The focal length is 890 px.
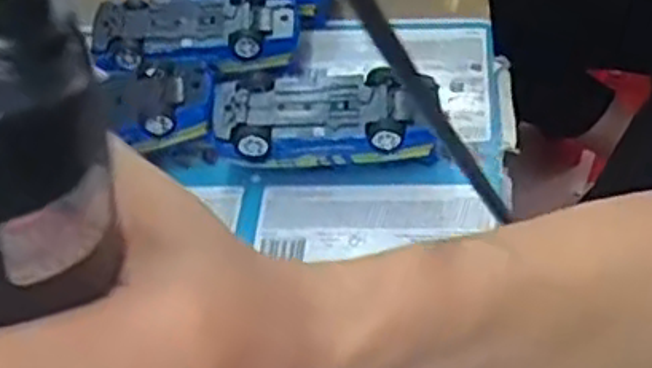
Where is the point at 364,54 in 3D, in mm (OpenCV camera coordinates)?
(26, -87, 605)

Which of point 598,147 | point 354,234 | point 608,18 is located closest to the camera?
point 354,234

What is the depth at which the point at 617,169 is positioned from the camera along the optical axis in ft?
2.98

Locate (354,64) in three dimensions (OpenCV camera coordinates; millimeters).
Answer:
(19, -80, 600)

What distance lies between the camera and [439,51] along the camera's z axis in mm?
602

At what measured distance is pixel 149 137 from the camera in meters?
0.53

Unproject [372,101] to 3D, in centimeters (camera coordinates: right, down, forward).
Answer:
(2.7, -4.8, 51.6)

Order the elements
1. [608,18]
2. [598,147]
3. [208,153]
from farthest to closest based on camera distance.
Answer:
1. [598,147]
2. [608,18]
3. [208,153]

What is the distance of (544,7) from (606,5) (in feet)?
0.24

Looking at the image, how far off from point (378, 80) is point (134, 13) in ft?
0.58

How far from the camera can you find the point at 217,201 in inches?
21.07

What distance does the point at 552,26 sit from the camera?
104.6 cm

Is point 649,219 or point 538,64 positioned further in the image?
point 538,64

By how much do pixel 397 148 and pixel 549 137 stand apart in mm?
696

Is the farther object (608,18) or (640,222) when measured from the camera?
(608,18)

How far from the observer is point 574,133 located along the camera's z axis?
113.9 cm

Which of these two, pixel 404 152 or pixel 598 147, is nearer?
pixel 404 152

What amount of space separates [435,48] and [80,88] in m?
0.47

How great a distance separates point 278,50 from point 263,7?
0.118ft

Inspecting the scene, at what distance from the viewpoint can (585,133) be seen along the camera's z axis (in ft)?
3.73

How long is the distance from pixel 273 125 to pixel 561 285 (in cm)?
25.7

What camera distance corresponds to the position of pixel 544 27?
105.3cm

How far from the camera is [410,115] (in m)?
0.50
